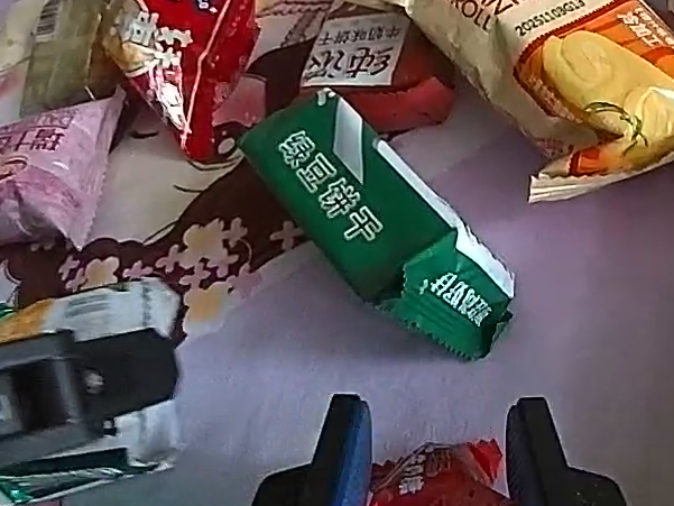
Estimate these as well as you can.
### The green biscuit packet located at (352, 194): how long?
About 7.7 centimeters

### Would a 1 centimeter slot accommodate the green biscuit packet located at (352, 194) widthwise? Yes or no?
No

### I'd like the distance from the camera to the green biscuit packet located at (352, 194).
About 14.8 centimeters

